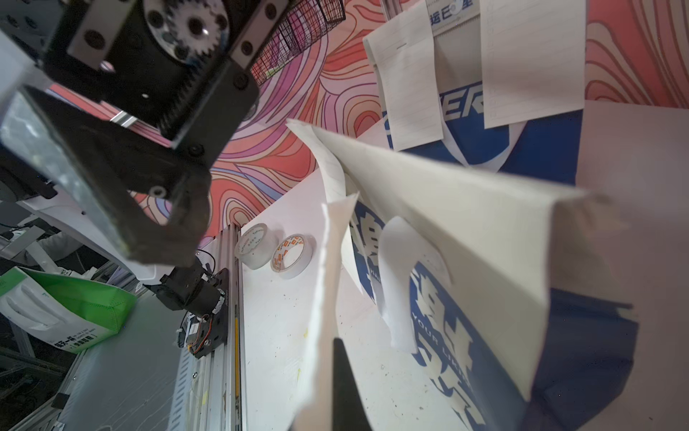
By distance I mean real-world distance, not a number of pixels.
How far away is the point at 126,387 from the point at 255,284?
1.119 ft

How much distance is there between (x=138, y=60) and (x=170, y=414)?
527 mm

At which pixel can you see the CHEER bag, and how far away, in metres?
(481, 142), 0.274 metres

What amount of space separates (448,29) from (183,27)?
0.27 meters

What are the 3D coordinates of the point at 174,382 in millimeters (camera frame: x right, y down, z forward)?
(-300, 297, 457)

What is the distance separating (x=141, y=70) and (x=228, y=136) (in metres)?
0.04

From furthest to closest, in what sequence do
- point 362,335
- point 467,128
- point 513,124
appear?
1. point 362,335
2. point 467,128
3. point 513,124

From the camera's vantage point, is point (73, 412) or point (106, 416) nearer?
point (106, 416)

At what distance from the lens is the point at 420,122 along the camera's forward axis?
29.7 cm

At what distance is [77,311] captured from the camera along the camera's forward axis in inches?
24.89

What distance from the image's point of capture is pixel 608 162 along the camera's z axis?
324 mm

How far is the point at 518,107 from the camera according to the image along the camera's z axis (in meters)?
0.23

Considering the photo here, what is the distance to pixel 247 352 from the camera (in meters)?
0.42

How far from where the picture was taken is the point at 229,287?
0.57 m

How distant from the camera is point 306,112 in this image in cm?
73.1

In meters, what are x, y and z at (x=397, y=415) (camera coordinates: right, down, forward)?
(0.070, 0.203, 0.262)

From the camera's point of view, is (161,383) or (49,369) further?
(49,369)

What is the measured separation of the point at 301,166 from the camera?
79.7cm
